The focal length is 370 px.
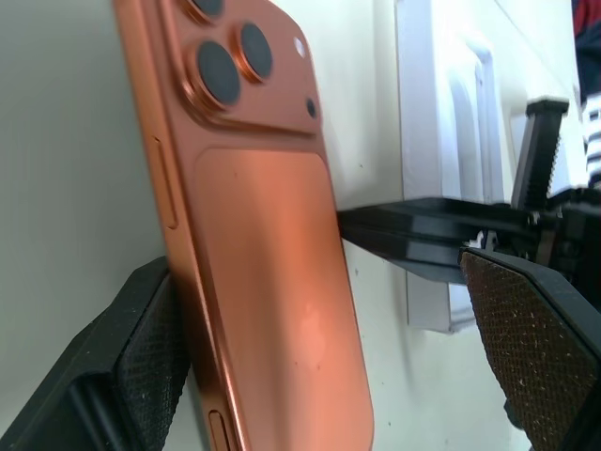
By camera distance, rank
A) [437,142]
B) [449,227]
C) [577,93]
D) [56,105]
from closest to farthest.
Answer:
1. [56,105]
2. [449,227]
3. [437,142]
4. [577,93]

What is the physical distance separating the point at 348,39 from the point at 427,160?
0.07 m

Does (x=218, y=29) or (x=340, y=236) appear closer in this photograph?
(x=218, y=29)

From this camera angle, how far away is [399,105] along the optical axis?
7.85 inches

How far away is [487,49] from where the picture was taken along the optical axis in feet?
0.94

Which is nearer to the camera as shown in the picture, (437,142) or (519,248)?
(519,248)

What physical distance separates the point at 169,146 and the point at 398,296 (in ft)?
0.47

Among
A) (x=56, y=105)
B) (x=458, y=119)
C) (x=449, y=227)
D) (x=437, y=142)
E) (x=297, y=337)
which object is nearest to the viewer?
(x=56, y=105)

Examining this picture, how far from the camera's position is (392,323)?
0.589ft

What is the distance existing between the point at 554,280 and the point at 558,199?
0.10 meters

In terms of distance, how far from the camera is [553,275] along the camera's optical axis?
0.07 m

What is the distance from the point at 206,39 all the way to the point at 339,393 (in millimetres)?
108

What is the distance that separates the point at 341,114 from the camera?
163mm

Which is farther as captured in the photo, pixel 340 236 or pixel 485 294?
pixel 340 236

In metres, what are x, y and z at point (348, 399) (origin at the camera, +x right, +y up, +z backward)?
(0.016, -0.058, -0.123)

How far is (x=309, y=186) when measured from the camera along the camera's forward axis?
12.1 centimetres

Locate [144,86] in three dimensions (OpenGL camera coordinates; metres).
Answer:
(-0.032, 0.028, -0.075)

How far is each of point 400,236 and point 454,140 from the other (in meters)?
0.14

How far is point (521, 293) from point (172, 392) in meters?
0.07

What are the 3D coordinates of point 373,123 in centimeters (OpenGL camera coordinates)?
(3.5, 5.0, -18.0)

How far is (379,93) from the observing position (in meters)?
0.19

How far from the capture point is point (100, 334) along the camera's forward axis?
2.41 inches

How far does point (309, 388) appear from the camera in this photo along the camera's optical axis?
0.350ft
